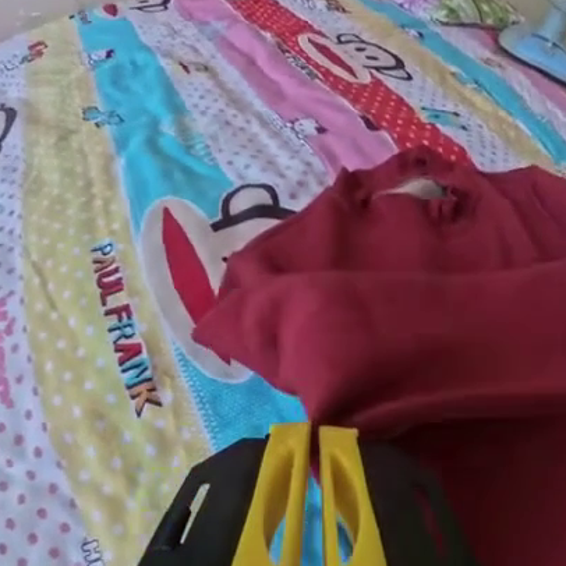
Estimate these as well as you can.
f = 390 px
Prompt: Does the surface at x=308, y=211 or the surface at x=80, y=537 sit farther from the camera?
Response: The surface at x=308, y=211

Prompt: Estimate the distance between the camera and the bed located at x=57, y=213.
Response: About 374 millimetres

